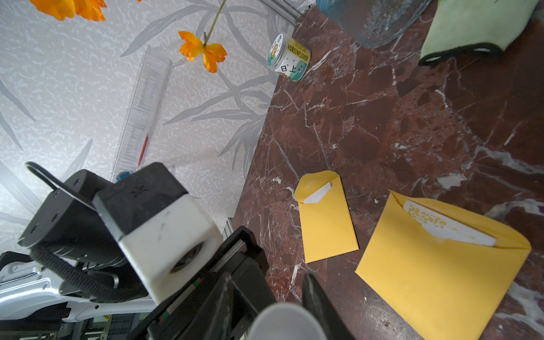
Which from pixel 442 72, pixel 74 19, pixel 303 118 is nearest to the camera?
pixel 442 72

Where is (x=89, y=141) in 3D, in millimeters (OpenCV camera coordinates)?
(-521, -81, 567)

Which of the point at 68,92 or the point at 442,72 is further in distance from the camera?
the point at 68,92

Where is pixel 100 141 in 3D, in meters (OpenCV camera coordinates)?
(-0.496, -0.083, 0.575)

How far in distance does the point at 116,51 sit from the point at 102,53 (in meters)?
0.04

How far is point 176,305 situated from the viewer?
124 millimetres

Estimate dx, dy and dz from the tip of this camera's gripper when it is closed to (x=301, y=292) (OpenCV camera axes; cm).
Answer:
(6.2, 14.8, 23.9)

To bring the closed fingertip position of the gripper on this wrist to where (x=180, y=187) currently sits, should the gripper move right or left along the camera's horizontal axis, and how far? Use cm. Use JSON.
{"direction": "left", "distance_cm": 4.1}

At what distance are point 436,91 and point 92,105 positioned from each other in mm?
777

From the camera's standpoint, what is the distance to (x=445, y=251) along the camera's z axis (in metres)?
0.18

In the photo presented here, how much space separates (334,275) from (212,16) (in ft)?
2.39

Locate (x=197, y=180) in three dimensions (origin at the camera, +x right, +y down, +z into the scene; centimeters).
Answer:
(-24.6, 3.3, 69.7)

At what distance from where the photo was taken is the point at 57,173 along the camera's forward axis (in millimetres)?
558

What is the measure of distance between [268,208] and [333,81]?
317 millimetres

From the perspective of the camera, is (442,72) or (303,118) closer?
(442,72)

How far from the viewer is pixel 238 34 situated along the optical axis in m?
0.64

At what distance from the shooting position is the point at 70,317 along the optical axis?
0.988ft

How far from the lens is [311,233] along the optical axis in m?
0.34

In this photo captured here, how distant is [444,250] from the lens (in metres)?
0.18

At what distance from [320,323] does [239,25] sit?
2.493 feet

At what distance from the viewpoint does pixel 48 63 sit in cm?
50.1

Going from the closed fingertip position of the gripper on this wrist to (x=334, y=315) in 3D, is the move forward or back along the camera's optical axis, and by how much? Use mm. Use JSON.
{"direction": "back", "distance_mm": 27}

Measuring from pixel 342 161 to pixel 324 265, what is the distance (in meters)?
0.16

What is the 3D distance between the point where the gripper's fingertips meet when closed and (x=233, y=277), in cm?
4.6

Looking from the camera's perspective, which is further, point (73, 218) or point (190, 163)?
point (190, 163)

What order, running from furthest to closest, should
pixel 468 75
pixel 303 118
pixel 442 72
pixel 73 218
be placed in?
pixel 303 118 → pixel 442 72 → pixel 468 75 → pixel 73 218

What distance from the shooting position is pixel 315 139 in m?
0.40
